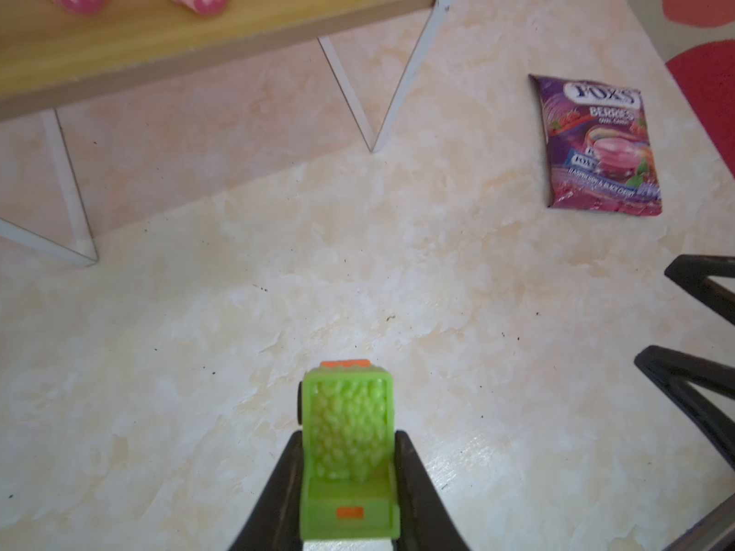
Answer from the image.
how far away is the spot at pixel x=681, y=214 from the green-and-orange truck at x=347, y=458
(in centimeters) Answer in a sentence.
The real-world distance between the green-and-orange truck at x=347, y=458 and the spot at pixel x=681, y=214 is approximately 50.3 centimeters.
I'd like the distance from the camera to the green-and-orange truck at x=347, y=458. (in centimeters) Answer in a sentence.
The distance between the lens and the green-and-orange truck at x=347, y=458 is 8.3 centimeters.
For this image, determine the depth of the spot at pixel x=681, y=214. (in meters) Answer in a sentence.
The estimated depth of the spot at pixel x=681, y=214 from the camera is 0.393 meters.
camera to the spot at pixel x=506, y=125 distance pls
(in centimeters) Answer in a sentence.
Looking through the camera, the spot at pixel x=506, y=125 is about 36.9 centimeters away.
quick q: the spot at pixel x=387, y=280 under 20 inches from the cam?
Yes
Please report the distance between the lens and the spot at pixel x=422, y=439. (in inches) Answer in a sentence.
The range from the camera to the spot at pixel x=422, y=439 is 11.2 inches.
